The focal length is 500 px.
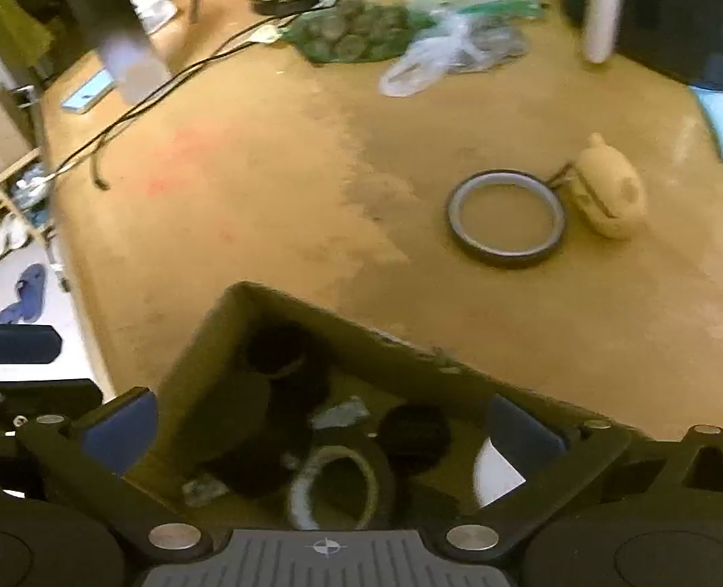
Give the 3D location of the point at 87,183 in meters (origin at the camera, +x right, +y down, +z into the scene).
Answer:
(-0.305, -0.122, 0.499)

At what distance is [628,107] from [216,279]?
399 millimetres

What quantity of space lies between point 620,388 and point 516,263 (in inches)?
4.33

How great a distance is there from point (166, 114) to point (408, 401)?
0.457 metres

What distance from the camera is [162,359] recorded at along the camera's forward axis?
1.135 feet

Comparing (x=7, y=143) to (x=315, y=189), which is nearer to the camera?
(x=315, y=189)

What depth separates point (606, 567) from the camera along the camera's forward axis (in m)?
0.049

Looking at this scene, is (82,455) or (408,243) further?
(408,243)

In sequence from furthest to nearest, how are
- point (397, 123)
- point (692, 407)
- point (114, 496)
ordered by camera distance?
point (397, 123), point (692, 407), point (114, 496)

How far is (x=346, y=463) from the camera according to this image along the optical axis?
0.251 m

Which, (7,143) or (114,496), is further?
(7,143)

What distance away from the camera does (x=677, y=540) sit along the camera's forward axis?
0.051m

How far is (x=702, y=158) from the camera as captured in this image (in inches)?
14.00

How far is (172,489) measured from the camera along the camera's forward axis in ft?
0.879

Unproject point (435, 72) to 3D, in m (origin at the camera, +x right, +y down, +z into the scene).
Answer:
(0.077, -0.220, 0.471)

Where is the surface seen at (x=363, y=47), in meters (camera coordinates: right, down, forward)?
(0.005, -0.265, 0.502)

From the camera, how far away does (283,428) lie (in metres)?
0.244

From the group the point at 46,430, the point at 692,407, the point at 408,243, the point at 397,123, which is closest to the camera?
the point at 46,430

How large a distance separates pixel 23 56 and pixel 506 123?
2642 millimetres

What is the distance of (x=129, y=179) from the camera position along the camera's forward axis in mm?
484

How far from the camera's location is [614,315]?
30.0 centimetres

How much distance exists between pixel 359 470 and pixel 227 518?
0.277 ft

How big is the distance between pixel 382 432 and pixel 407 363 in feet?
0.158
